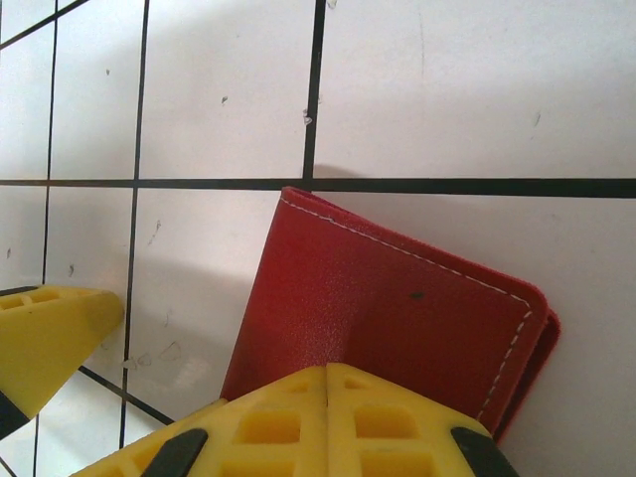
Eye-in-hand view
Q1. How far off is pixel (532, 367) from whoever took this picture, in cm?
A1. 8.5

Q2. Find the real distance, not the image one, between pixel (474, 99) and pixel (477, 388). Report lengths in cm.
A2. 6.6

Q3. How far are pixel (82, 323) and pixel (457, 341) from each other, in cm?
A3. 16.5

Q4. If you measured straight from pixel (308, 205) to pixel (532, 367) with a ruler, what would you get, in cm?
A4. 6.6

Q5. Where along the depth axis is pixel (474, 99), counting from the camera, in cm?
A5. 9.4

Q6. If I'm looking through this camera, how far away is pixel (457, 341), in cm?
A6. 8.5

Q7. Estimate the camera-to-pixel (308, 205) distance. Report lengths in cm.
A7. 10.7

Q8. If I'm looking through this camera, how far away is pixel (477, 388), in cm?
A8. 8.3

